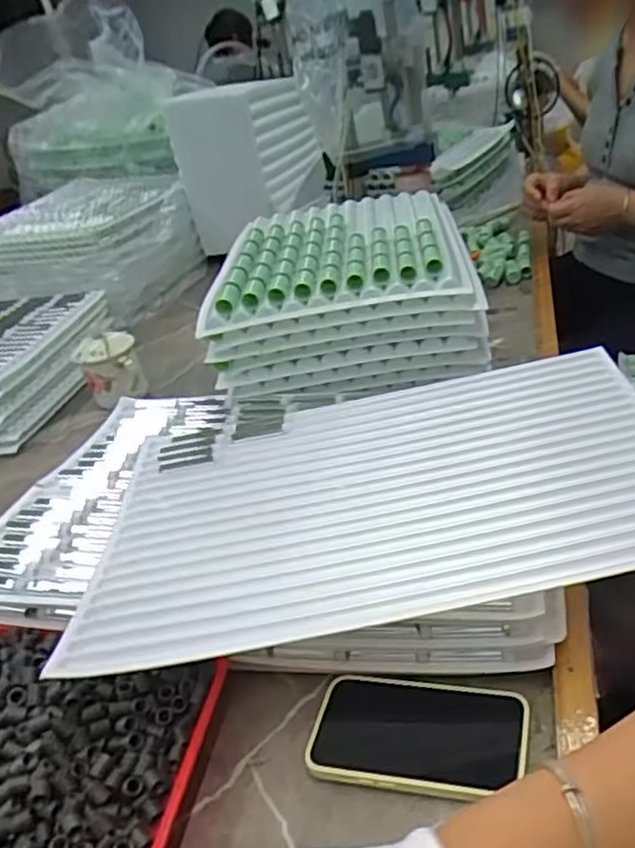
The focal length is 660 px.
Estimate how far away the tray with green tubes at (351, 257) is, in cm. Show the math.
Endpoints: (205, 299), (465, 246)
Actual size ≈ 35.3 cm
Size in the image = √((465 - 205)² + (299 - 246)²) = 265 px
Distance from the camera = focal length · actual size / size in the image = 660 · 35.3 / 265 = 87.9 cm
